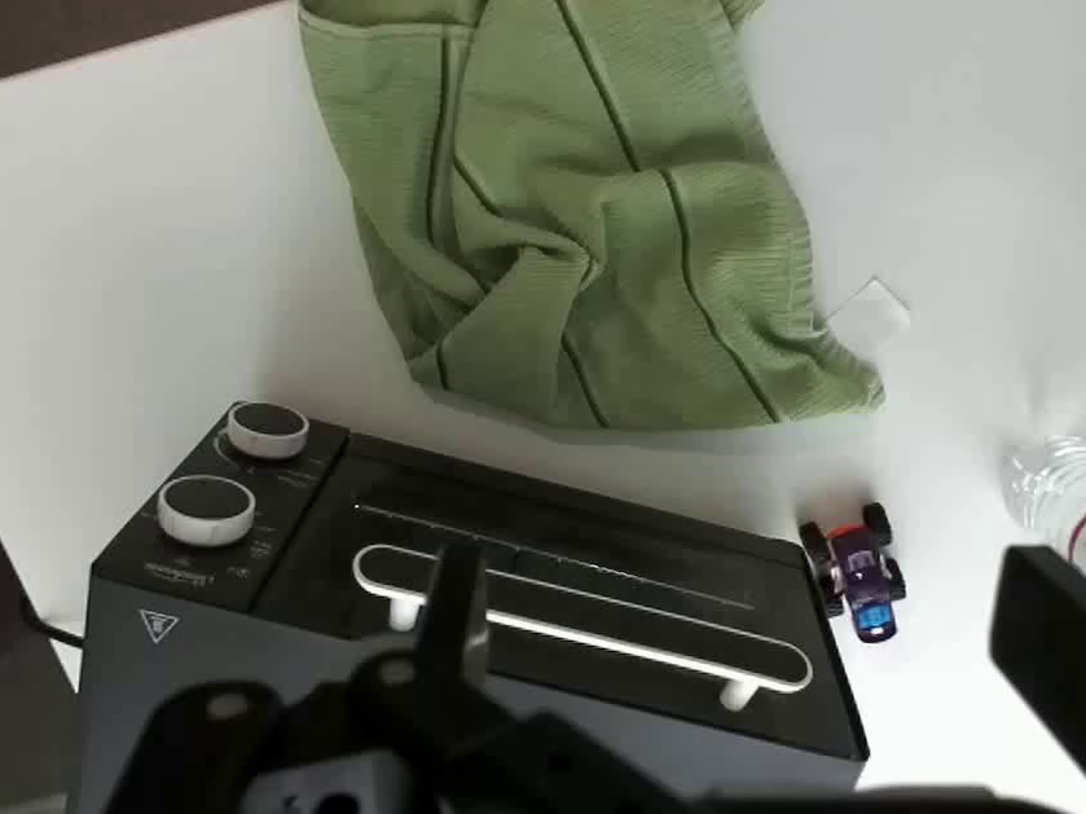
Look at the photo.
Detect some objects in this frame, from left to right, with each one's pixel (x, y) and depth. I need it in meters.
green cloth towel: [577, 214]; 0.511 m
purple toy car: [852, 564]; 0.575 m

